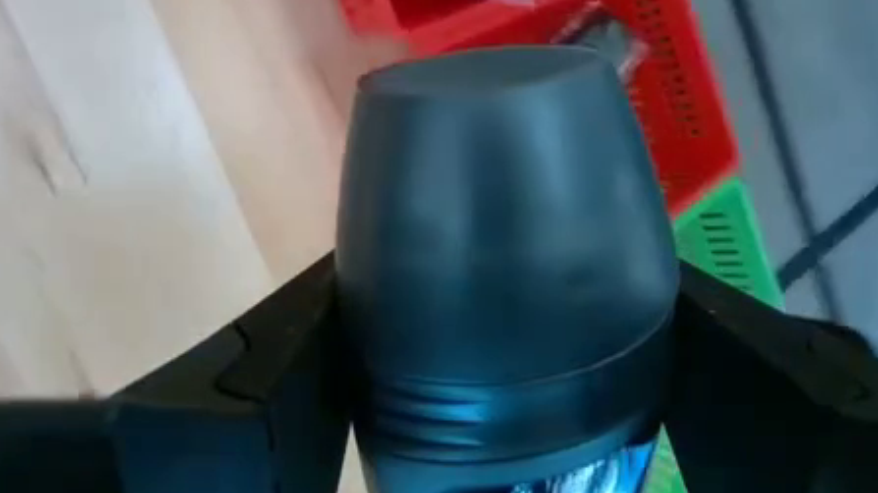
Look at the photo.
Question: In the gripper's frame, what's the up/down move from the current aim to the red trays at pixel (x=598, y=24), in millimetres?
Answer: up: 10 mm

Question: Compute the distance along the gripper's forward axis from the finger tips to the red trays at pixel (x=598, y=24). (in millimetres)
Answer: 220 mm

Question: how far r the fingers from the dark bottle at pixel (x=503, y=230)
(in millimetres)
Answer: 38 mm

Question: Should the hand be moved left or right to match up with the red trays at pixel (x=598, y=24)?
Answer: right

